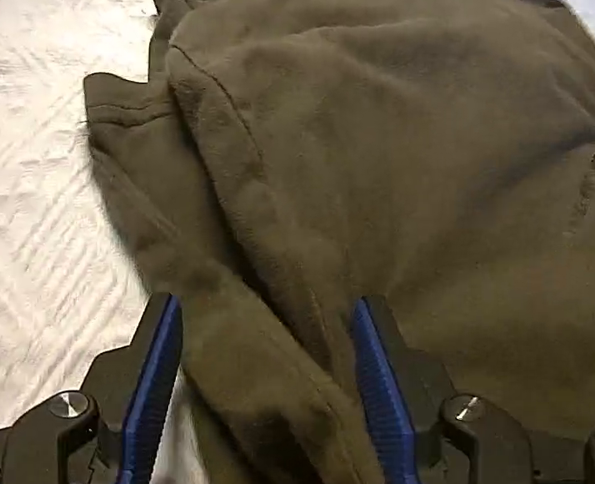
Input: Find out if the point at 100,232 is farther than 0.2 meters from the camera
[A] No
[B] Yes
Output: [A]
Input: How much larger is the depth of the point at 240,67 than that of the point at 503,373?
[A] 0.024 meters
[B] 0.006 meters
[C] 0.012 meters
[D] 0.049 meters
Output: [A]
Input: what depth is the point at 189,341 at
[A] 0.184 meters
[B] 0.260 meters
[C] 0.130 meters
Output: [C]
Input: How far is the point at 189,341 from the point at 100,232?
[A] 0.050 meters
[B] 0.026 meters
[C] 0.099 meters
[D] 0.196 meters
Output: [A]
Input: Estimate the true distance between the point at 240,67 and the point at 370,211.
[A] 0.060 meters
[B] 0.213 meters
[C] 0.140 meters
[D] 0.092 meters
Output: [A]
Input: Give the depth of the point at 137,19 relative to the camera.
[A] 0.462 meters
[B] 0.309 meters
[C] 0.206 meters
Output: [C]
